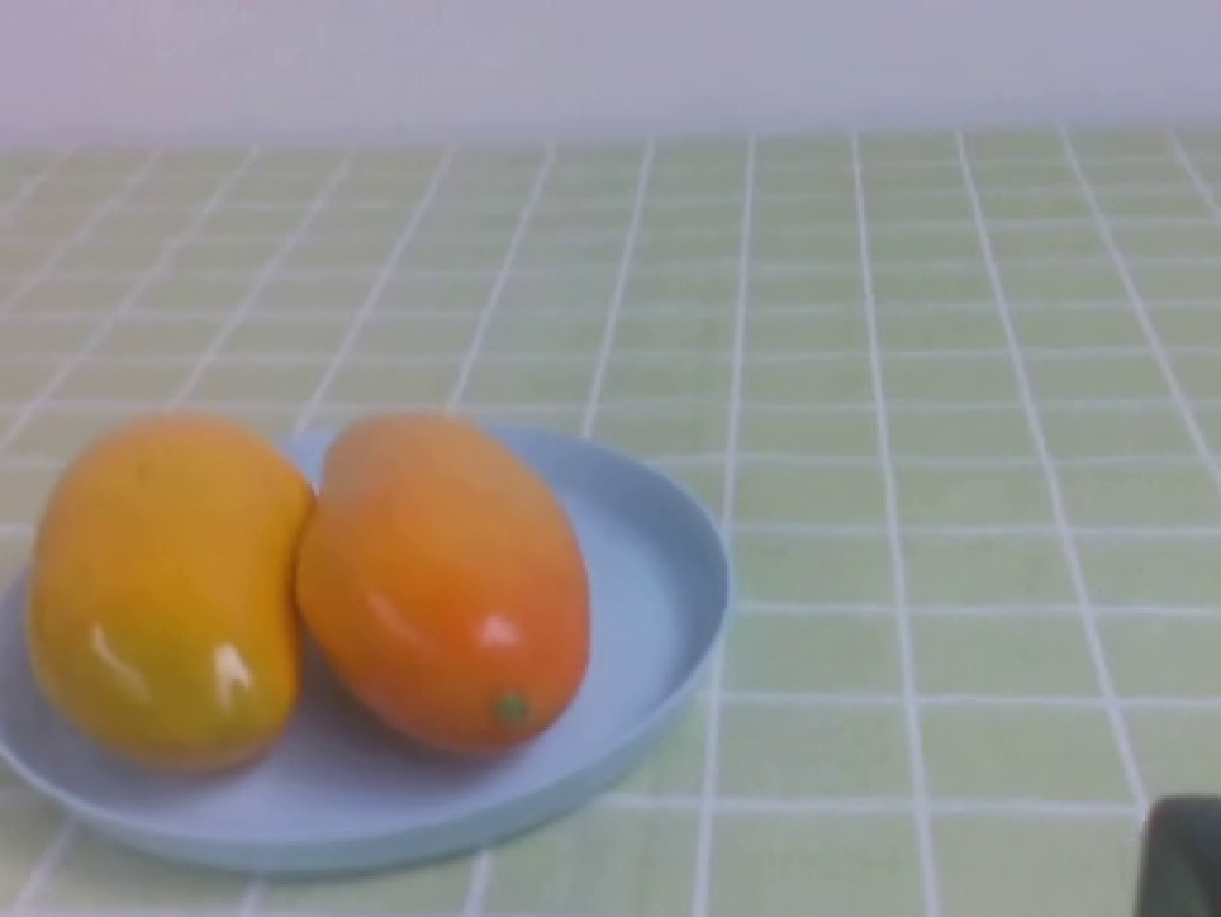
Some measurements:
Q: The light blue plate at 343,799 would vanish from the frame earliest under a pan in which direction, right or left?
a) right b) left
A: a) right
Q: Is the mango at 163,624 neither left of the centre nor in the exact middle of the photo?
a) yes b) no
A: b) no
